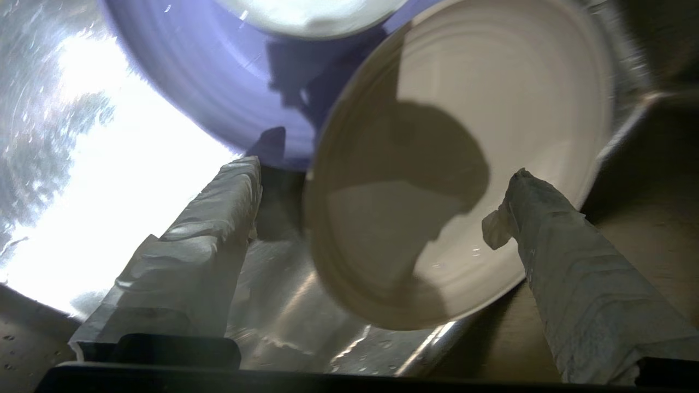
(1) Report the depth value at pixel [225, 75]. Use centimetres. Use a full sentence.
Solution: From the viewpoint of this photo, pixel [225, 75] is 17.1 centimetres away.
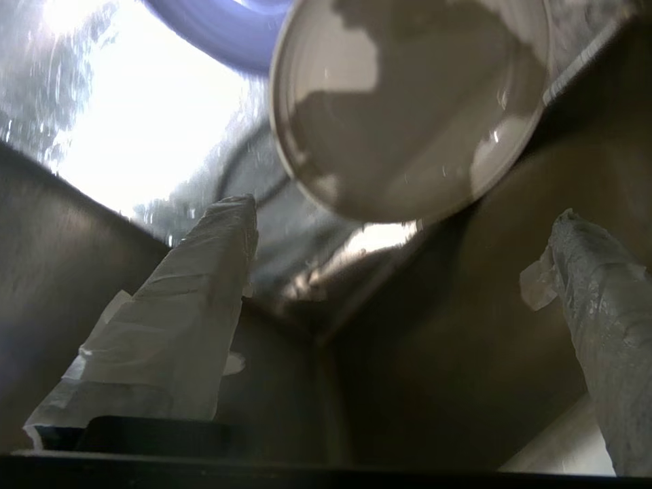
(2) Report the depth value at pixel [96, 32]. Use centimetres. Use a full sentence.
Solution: From the viewpoint of this photo, pixel [96, 32] is 27.2 centimetres away.
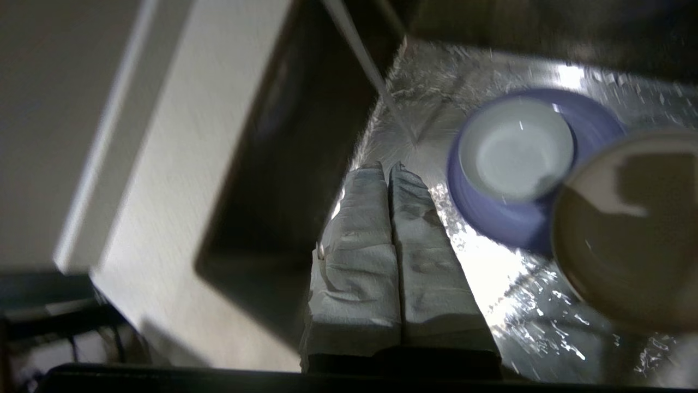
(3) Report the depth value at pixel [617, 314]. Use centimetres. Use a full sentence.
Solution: From the viewpoint of this photo, pixel [617, 314] is 34.2 centimetres away.
